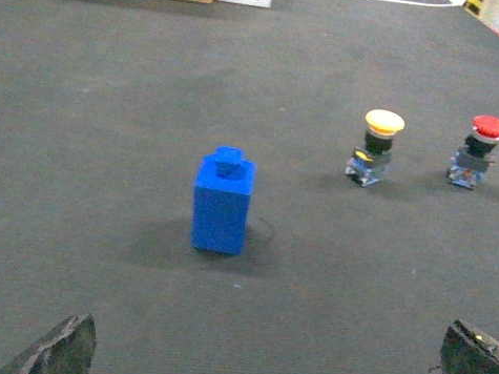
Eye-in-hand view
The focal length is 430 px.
1. The camera defines the axes x right, y down, z forward. What's the position of the yellow button relative to it in inches?
(6.2, -4.9, 17.4)
